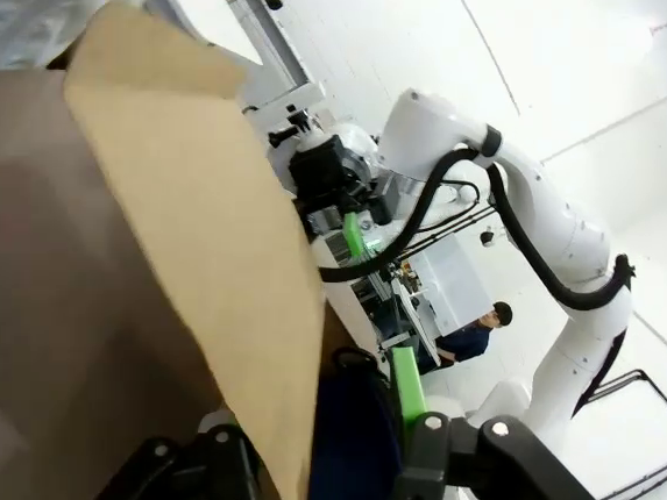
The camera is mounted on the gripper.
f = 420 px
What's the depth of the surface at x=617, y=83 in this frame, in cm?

Depth: 339.2 centimeters.

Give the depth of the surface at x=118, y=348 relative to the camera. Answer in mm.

215 millimeters or so.

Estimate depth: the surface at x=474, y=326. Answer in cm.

Approximately 277.2 centimeters.

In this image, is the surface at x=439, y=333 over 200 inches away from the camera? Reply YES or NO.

NO

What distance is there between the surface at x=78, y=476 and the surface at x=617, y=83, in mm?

It comes to 4793 millimeters.

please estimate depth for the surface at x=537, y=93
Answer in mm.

The surface at x=537, y=93 sits about 3572 millimeters away.

